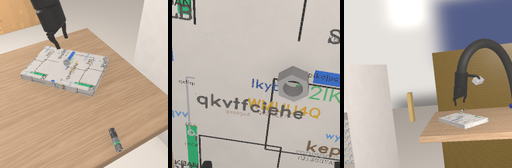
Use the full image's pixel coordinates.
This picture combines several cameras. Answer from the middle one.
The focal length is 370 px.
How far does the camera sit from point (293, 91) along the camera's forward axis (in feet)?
0.79

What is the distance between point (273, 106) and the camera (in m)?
0.26

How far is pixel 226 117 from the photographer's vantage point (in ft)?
0.90

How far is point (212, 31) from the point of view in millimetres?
229

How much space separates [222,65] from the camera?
0.799 feet

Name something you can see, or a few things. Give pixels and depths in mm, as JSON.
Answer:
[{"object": "book", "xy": [300, 13], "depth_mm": 211}, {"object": "nut", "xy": [290, 90], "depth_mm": 242}]

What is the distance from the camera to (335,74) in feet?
0.77
